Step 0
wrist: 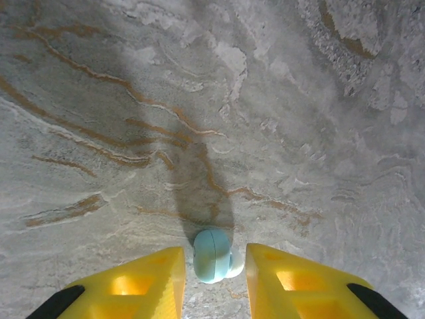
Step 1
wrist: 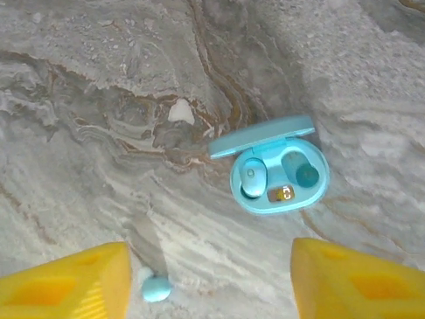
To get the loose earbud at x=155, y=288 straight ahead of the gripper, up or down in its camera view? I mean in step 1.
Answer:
down
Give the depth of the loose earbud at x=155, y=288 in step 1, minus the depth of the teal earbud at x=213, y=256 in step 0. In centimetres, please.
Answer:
14.0
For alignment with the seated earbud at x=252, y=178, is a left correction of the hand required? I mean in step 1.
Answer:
No
